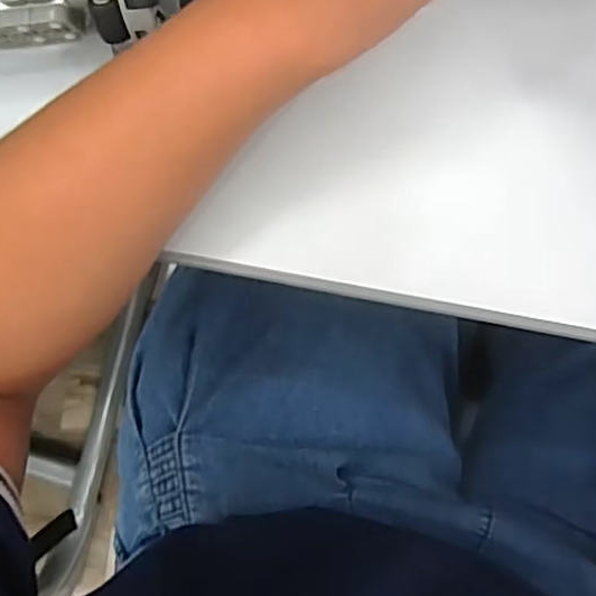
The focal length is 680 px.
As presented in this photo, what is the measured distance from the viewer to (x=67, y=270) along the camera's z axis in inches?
9.02

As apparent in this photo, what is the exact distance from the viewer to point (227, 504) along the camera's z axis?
0.44m

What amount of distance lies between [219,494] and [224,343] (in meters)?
0.09

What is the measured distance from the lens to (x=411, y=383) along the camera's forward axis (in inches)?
18.12

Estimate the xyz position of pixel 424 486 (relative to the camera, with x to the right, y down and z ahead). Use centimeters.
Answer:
(7.4, 10.9, 42.0)

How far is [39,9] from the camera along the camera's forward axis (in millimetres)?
237

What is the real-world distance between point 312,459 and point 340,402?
0.04 metres

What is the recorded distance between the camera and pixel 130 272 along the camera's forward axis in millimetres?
255

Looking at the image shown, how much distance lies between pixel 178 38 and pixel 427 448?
327 millimetres

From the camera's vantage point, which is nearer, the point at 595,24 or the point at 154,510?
the point at 595,24

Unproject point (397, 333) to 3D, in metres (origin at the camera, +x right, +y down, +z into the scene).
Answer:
(0.065, 0.022, 0.461)

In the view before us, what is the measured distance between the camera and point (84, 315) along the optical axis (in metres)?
0.26

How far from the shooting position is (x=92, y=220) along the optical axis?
218 mm

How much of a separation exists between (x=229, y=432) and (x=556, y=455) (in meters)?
0.21

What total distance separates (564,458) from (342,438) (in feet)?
0.46

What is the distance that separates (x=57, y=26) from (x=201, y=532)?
0.725 feet

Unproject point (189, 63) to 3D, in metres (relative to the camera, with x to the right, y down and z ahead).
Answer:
(-0.032, -0.070, 0.196)

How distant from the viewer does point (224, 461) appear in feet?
1.44

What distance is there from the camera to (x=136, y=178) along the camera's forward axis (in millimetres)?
212
